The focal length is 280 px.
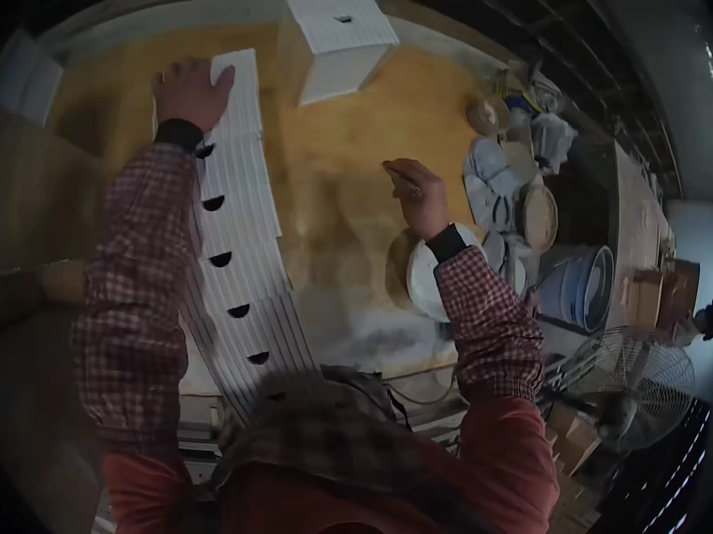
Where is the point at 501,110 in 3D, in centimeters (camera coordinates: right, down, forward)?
(37.7, -41.1, 56.0)

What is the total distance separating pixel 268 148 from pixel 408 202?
0.29 meters

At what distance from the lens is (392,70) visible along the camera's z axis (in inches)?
19.33

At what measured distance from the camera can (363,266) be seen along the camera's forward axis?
0.52 m

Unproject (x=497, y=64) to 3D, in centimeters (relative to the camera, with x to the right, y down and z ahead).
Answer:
(42.0, -60.9, 57.2)

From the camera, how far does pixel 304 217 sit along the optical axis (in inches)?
19.07

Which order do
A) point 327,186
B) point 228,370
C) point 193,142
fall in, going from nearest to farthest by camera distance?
point 193,142, point 228,370, point 327,186

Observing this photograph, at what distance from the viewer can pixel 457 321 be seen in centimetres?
34.2

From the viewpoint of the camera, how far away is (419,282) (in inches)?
20.48

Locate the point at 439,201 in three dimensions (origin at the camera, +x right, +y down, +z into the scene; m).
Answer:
(0.103, -0.082, 0.325)

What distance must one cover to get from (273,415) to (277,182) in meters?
0.38

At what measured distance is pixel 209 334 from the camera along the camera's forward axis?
28.5 cm

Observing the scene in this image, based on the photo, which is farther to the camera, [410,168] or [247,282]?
[410,168]

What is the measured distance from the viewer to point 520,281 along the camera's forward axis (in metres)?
0.68

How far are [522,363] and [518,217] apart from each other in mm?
475

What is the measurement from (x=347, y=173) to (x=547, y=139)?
0.51 metres

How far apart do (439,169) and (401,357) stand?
42.3 centimetres

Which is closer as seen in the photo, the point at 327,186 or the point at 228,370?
the point at 228,370

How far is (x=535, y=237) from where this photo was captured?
61.4cm

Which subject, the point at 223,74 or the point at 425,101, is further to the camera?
the point at 425,101

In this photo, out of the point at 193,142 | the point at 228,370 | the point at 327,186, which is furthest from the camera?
the point at 327,186

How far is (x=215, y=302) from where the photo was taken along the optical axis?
285 mm

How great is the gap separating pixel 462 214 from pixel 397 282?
8.49 inches
